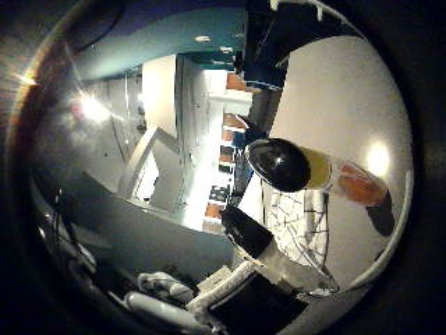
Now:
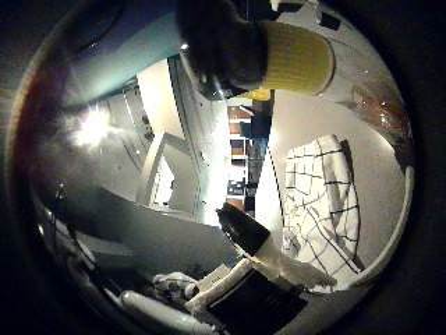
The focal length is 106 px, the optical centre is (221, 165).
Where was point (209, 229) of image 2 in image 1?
[188, 231]
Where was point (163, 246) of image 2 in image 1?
[141, 243]
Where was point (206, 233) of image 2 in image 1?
[185, 235]
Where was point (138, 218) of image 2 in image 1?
[118, 211]
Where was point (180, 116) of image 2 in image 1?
[176, 115]
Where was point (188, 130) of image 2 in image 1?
[182, 130]
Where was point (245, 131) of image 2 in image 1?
[238, 141]
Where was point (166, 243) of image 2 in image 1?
[144, 241]
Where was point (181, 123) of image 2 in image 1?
[176, 122]
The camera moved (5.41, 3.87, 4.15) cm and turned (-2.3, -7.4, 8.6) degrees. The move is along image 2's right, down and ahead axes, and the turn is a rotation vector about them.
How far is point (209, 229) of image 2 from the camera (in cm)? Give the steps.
Same point in image 1: (188, 231)
Lens distortion: too large to triangulate
Depth by eye ~ 204.3 cm
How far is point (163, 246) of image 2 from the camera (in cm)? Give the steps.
Same point in image 1: (141, 243)
Lens distortion: too large to triangulate
Depth by eye ~ 190.8 cm
